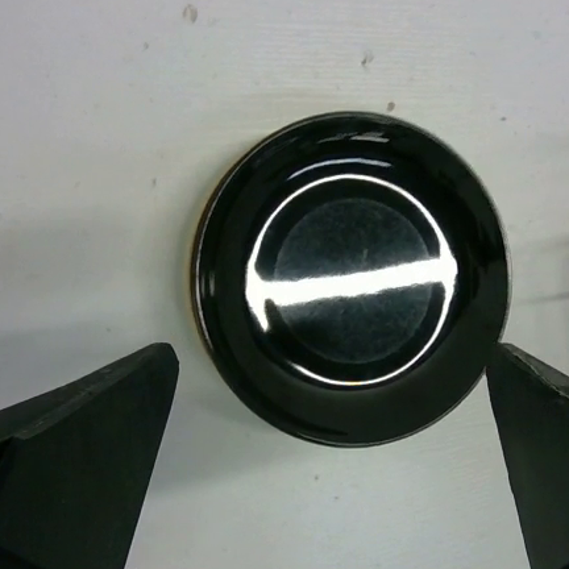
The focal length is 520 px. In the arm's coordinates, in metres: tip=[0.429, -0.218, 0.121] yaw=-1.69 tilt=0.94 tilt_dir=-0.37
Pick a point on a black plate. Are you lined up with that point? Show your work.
Black plate: at (349, 270)
Going straight down, the gripper lands at: (271, 334)
Offset right in the picture ≈ 0.040 m
Offset up in the picture ≈ 0.031 m
Picture right, in the arm's axes = (cos(yaw), sin(yaw)) = (cos(-1.69), sin(-1.69)) = (-0.119, -0.993)
Picture up, in the arm's axes = (-sin(yaw), cos(yaw)) = (0.993, -0.119)
Move = offset right × picture right + offset up × picture up = 0.040 × (-0.119, -0.993) + 0.031 × (0.993, -0.119) = (0.026, -0.043) m
Goal = tip + move = (0.429, -0.218) + (0.026, -0.043) = (0.455, -0.261) m
Length of the move = √(0.026² + (-0.043)²) = 0.050 m
Lined up (within 0.02 m)? 0.050 ≥ 0.02, so no
